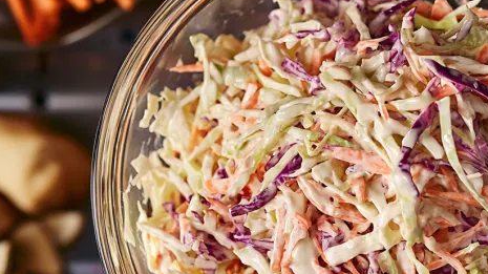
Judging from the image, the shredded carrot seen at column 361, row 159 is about 2.5 centimeters long.
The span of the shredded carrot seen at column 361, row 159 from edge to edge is 0.6 centimeters.
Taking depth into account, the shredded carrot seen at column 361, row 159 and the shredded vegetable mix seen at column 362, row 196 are 1.4 centimeters apart.
